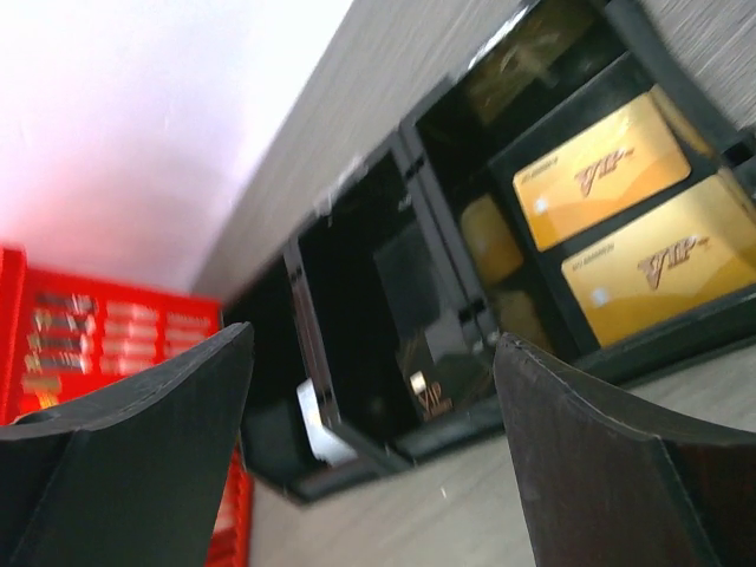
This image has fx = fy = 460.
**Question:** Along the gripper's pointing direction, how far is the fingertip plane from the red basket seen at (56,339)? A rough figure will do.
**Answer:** 10 cm in the pointing direction.

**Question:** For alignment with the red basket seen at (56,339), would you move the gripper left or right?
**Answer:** Left, judging by the image.

